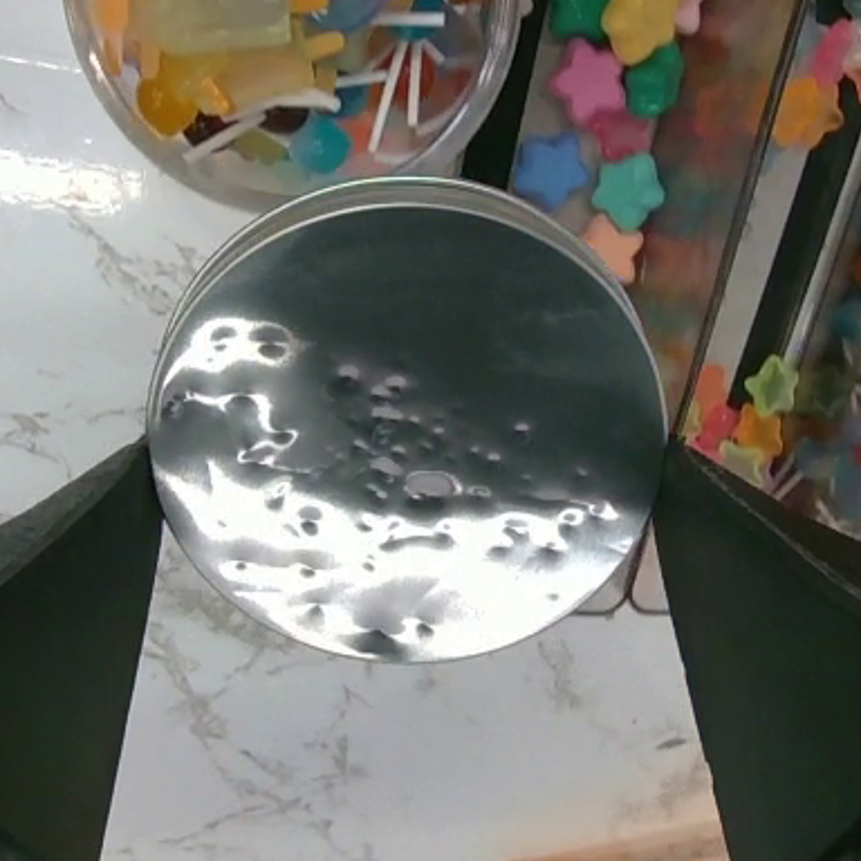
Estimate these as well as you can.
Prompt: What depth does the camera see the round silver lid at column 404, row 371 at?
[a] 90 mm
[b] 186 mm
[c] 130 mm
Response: c

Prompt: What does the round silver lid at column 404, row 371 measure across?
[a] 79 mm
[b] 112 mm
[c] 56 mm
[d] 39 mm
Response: a

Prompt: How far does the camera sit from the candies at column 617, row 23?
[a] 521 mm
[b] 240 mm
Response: b

